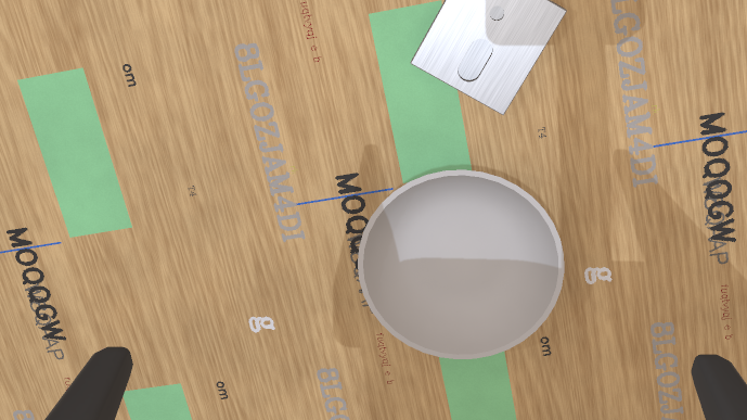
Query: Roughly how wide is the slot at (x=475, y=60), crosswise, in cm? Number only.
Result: 1.2
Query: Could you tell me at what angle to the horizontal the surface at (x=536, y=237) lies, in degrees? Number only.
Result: 43
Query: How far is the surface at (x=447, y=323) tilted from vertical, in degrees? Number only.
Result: 50
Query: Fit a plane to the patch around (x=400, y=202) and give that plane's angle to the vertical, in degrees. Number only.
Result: 40
